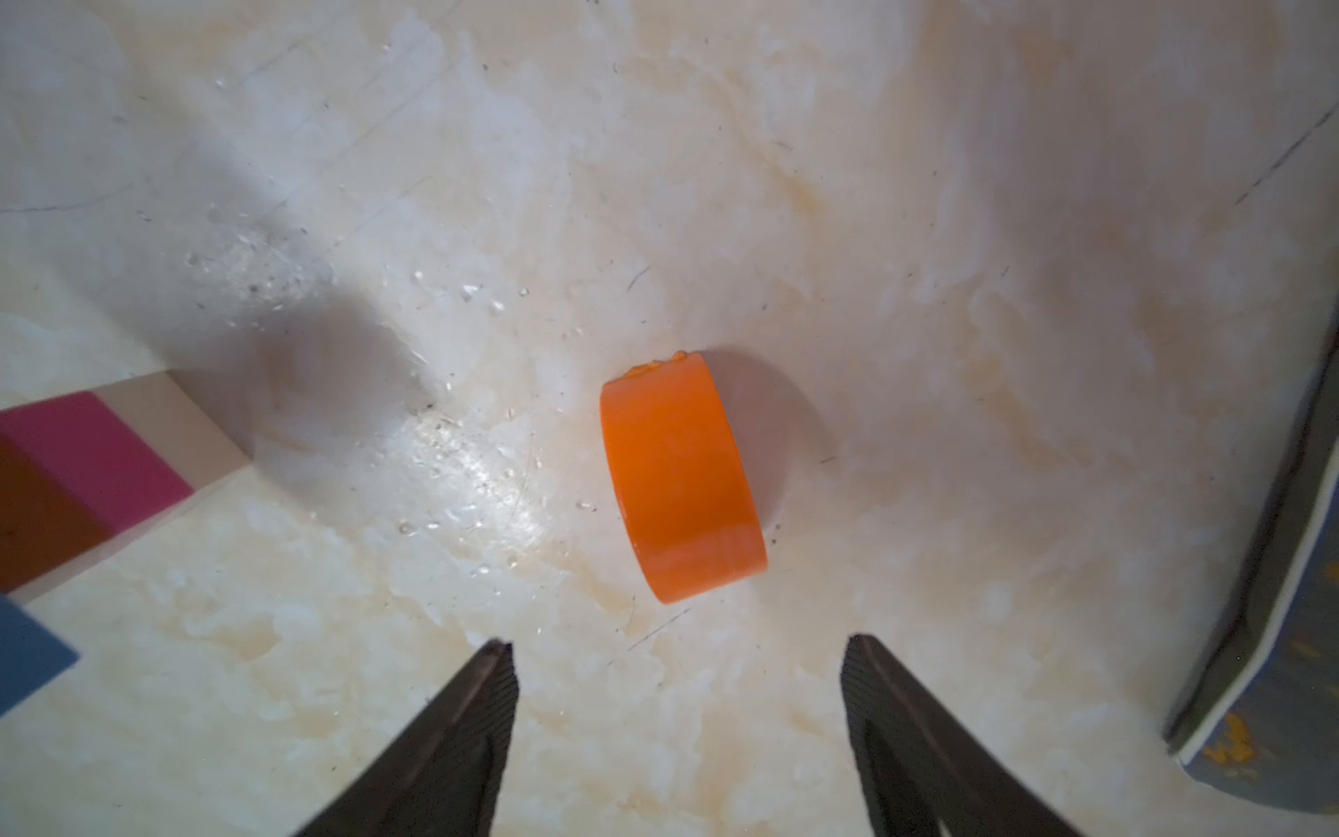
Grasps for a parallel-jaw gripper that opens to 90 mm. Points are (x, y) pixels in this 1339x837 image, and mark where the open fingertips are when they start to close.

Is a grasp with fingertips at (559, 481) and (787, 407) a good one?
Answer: Yes

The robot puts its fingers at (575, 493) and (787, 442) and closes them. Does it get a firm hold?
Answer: Yes

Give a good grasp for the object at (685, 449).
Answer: [[592, 494], [764, 432]]

